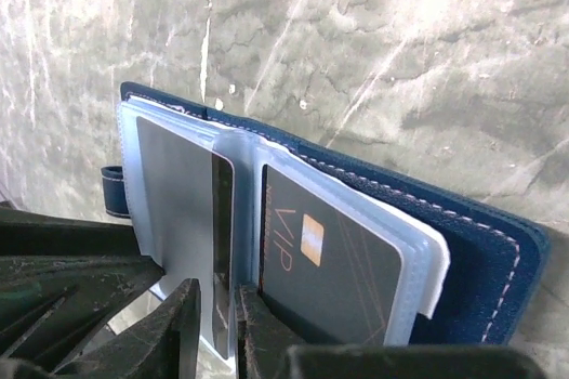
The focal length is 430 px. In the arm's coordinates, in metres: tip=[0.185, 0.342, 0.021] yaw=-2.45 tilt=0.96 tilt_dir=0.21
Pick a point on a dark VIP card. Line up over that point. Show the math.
Dark VIP card: pixel (329, 273)
Where the gripper would land: (224, 285)
Error right in the picture ≈ 0.048 m
Error up in the picture ≈ 0.031 m
Picture right, in the arm's axes = (cos(yaw), sin(yaw)) = (cos(-2.45), sin(-2.45)) = (-0.770, -0.638)
Picture up, in the arm's axes = (-sin(yaw), cos(yaw)) = (0.638, -0.770)
Move = error right * picture right + error up * picture up = 0.048 * (-0.770, -0.638) + 0.031 * (0.638, -0.770) = (-0.017, -0.054) m
Goal = tip + move = (0.185, 0.342) + (-0.017, -0.054) = (0.168, 0.288) m
Distance to move = sqrt((-0.017)^2 + (-0.054)^2) = 0.057 m
Lined up already (within 0.02 m)? 0.057 >= 0.02, so no
